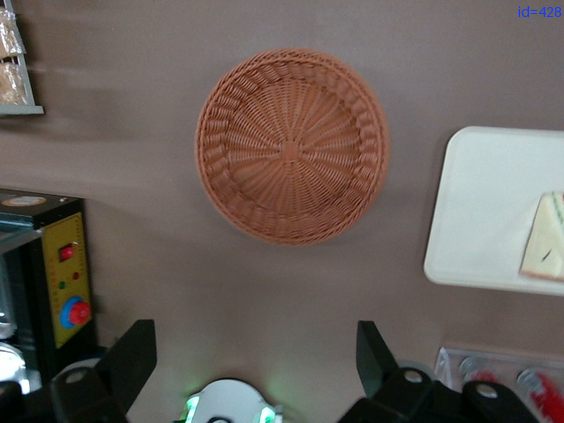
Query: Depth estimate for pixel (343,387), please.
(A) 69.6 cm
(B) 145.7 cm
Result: (A)
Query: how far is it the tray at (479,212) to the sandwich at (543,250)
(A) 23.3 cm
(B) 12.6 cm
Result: (B)
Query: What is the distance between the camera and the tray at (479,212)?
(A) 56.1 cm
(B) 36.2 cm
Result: (A)
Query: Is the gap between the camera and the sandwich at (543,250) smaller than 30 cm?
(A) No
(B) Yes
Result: (A)
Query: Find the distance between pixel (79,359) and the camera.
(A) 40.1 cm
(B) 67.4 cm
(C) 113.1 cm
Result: (B)
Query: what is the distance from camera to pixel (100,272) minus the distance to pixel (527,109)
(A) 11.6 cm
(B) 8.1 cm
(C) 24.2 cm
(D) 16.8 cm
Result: (D)
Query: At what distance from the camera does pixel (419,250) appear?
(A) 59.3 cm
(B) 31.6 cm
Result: (A)
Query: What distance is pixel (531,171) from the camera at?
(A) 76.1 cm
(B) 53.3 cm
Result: (B)
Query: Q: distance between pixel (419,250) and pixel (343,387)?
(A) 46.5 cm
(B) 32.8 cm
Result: (B)
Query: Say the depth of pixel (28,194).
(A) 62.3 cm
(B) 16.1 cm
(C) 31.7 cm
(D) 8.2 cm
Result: (A)
